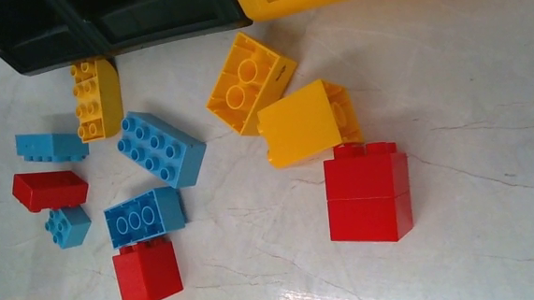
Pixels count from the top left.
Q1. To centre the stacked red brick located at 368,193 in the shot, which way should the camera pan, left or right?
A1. right

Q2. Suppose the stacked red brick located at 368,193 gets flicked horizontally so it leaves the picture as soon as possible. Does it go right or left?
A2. right

